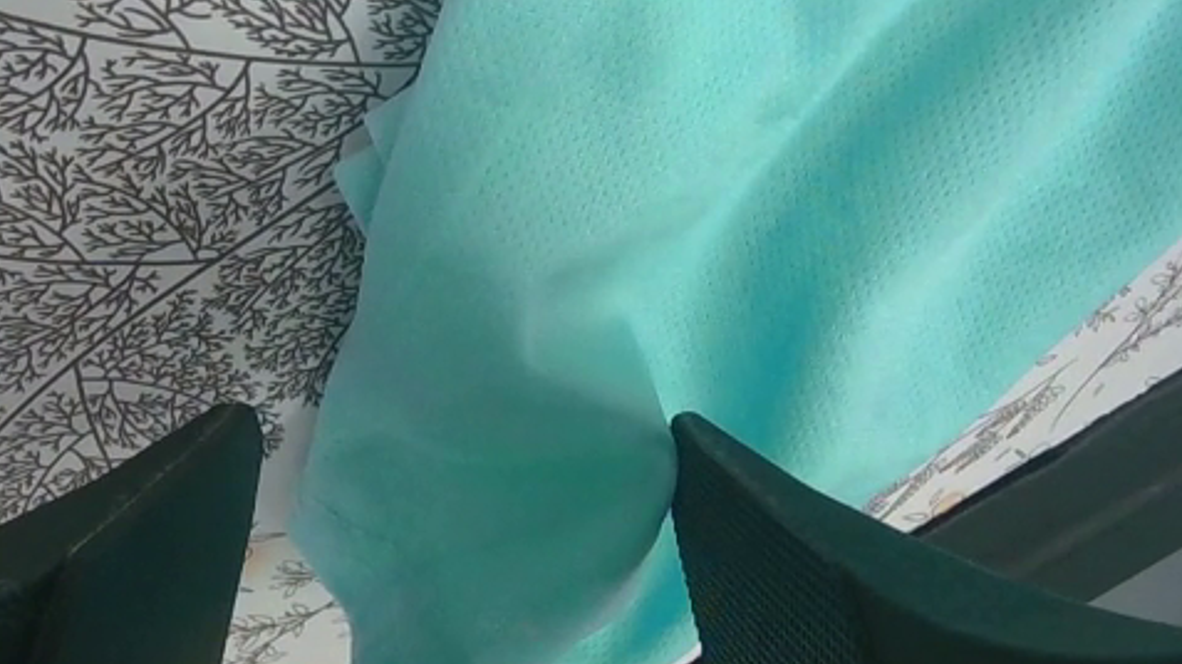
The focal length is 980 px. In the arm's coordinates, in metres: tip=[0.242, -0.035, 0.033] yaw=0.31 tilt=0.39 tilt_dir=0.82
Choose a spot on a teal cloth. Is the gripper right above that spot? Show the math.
Teal cloth: pixel (856, 43)
Going straight down, the gripper lands at: (454, 431)
Error right in the picture ≈ 0.064 m
Error up in the picture ≈ 0.051 m
Picture right, in the arm's axes = (cos(yaw), sin(yaw)) = (cos(0.31), sin(0.31)) = (0.952, 0.305)
Picture up, in the arm's axes = (-sin(yaw), cos(yaw)) = (-0.305, 0.952)
Move = error right * picture right + error up * picture up = 0.064 * (0.952, 0.305) + 0.051 * (-0.305, 0.952) = (0.045, 0.068) m
New position = tip + move = (0.242, -0.035) + (0.045, 0.068) = (0.287, 0.033) m
Distance to move = sqrt(0.045^2 + 0.068^2) = 0.082 m
Lined up (within 0.02 m)? 0.082 >= 0.02, so no
